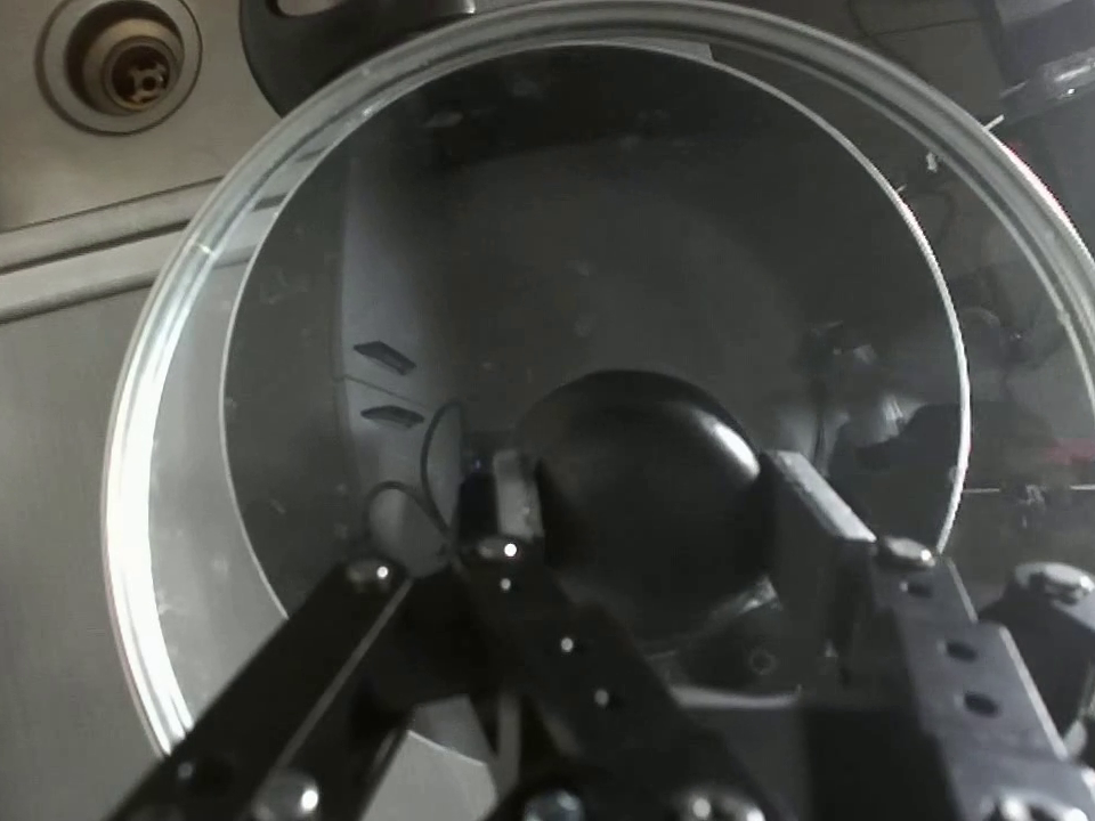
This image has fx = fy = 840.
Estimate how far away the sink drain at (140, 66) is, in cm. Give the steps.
Physical size ~ 11.5 cm
Opposite edges: (39, 66), (199, 66)
Apparent size = 199 - 39 = 160 px
Depth = focal length * physical size / apparent size = 840 * 11.5 / 160 = 60.4 cm
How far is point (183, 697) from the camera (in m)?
0.213
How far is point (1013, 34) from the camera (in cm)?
42.2
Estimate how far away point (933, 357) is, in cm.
21.9
